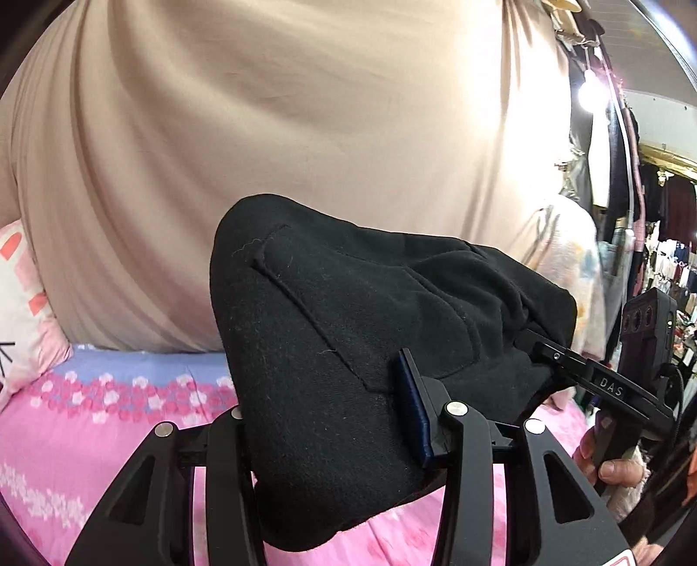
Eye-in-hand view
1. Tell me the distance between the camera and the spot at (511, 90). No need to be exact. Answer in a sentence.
It's about 19 inches away.
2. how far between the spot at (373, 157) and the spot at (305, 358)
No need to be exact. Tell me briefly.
Roughly 17 inches in a straight line.
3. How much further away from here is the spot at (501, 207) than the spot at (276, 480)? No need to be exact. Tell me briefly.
23 inches.
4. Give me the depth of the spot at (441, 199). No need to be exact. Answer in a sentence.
That's 22 inches.
